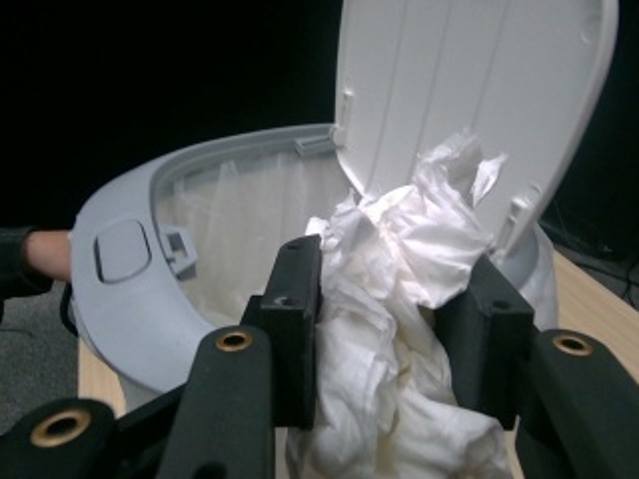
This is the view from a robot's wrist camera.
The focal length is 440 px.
Along the camera's viewing axis, the crumpled white tissue at x=400, y=300 is 0.087 metres out.
The camera is separated from pixel x=630, y=54 by 1.248 metres.
Pixel x=246, y=110 has a depth from the camera of 1.032 metres.
Checking pixel x=144, y=460 against pixel x=620, y=152, the one with less depth is pixel x=144, y=460.
Pixel x=50, y=304 sits 1.442 metres from the camera.
Looking through the camera, pixel x=206, y=216 is about 0.279 metres away.
In camera coordinates, pixel x=26, y=240 has a depth of 0.442 metres.
